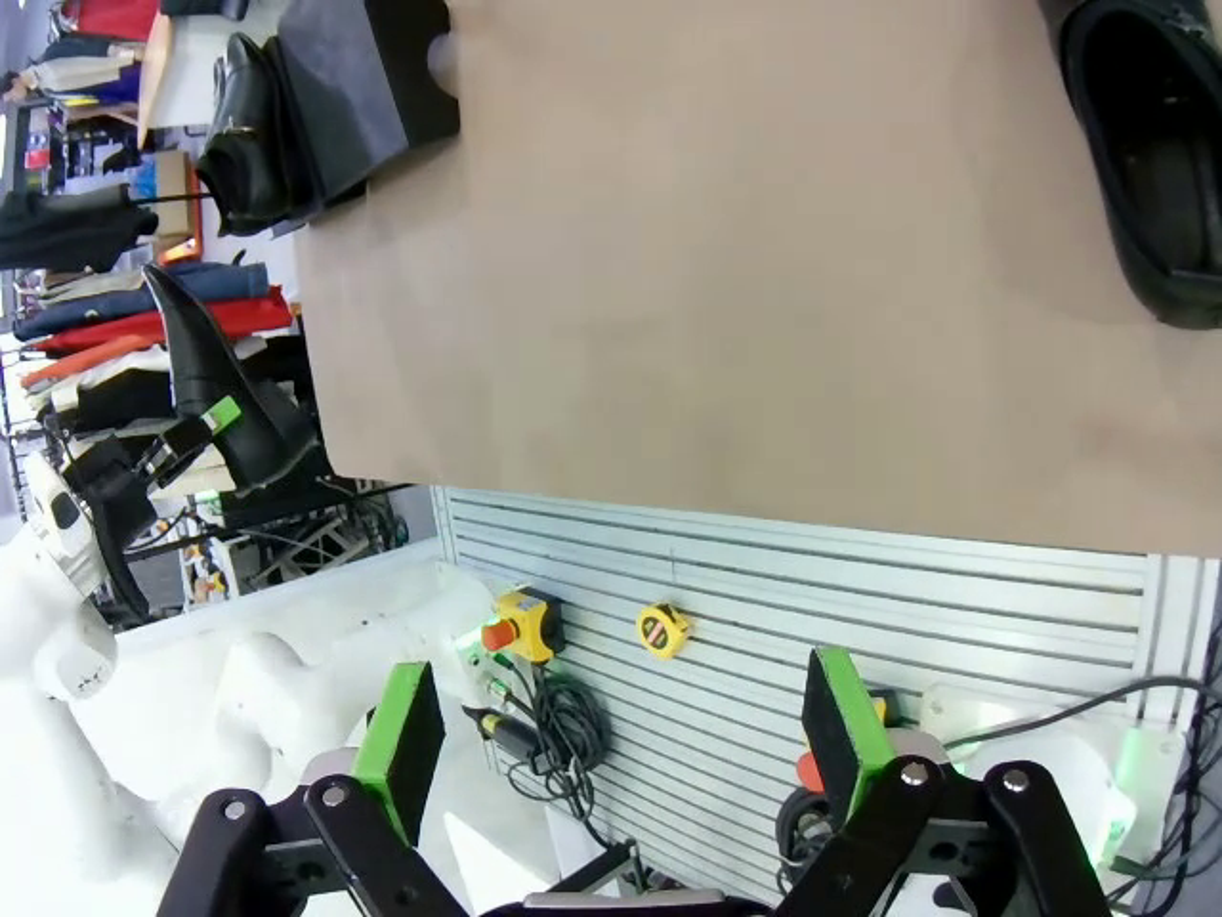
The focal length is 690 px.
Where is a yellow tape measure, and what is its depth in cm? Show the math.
Location: (659, 625)
Edges: (642, 609), (679, 646)
Size in pixels = √((679 - 642)² + (646 - 609)²) = 52 px
Actual size ≈ 5.8 cm
Depth = focal length × actual size / size in pixels = 690 × 5.8 / 52 = 77.0 cm
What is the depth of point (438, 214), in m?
0.683
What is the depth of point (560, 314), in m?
0.582
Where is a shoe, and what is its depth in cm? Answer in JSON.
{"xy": [243, 170], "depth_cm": 68.2}
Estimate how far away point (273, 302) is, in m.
1.760
